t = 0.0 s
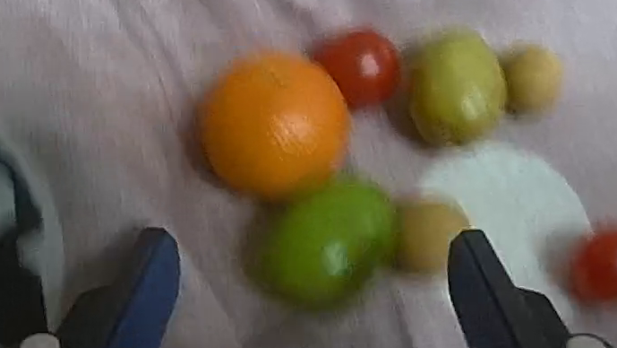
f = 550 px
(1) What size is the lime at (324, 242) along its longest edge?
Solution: 43mm
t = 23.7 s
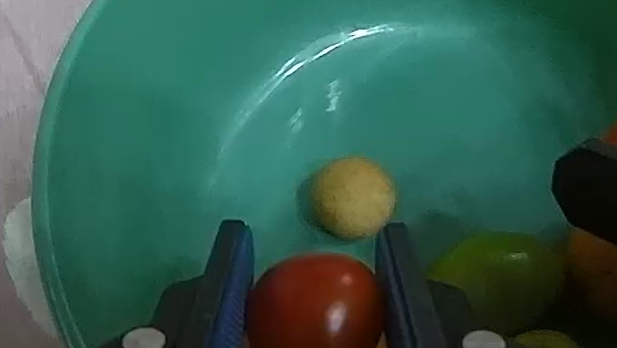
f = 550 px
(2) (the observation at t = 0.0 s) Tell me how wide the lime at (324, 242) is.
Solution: 31mm
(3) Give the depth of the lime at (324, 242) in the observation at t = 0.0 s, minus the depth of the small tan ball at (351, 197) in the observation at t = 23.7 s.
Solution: -27mm
